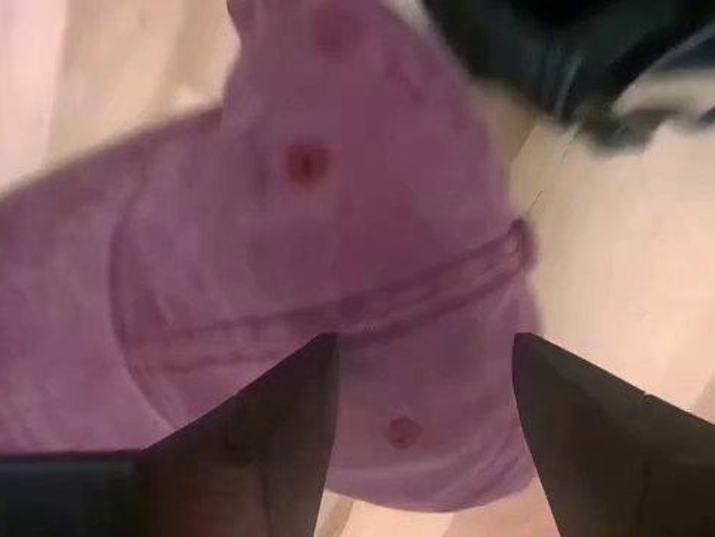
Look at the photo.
The estimated depth of the surface at (136, 112) from the camera is 7.9 inches.
Relative to the camera, the surface at (237, 60) sits at a depth of 7.3 inches.
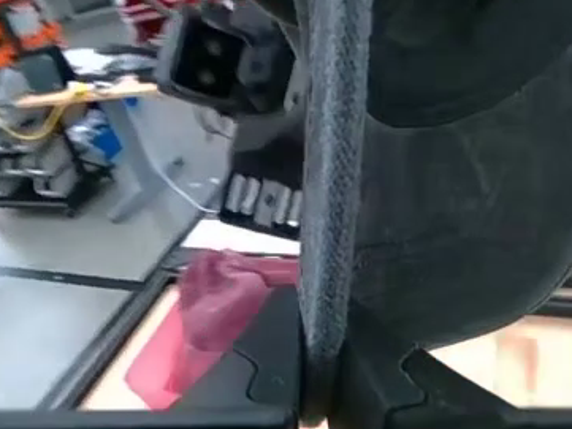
The estimated depth of the surface at (347, 70) from the camera is 2.9 inches.
Relative to the camera, the surface at (333, 315) sits at a depth of 3.3 inches.
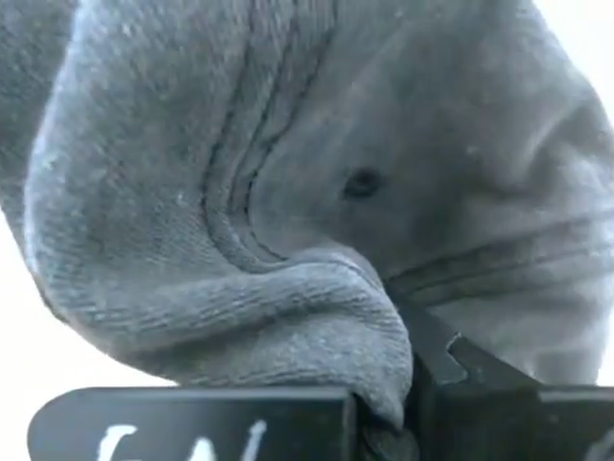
The estimated depth of the surface at (482, 100) from the camera is 4.2 inches.
Relative to the camera, the surface at (125, 428) sits at a depth of 1.4 inches.
